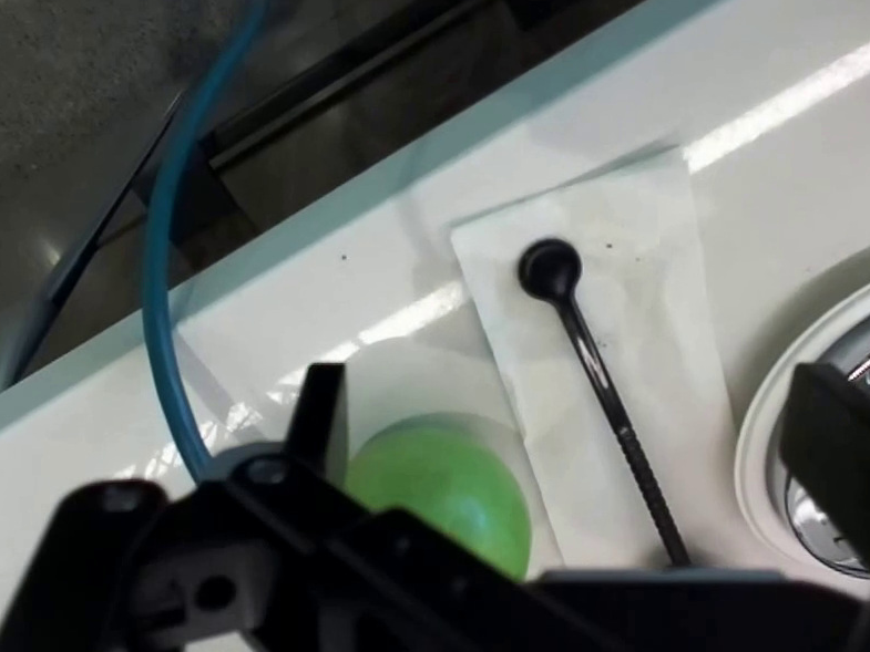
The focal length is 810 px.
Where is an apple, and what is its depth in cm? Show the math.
Position in the image: (460, 496)
Edges: (368, 440), (528, 519)
Size in pixels = sqrt((528 - 368)**2 + (519 - 440)**2) = 178 px
Physical size ~ 6.1 cm
Depth = focal length * physical size / size in pixels = 810 * 6.1 / 178 = 27.8 cm
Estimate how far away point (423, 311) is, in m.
0.279
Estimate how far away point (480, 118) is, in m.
0.261
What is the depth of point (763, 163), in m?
0.266
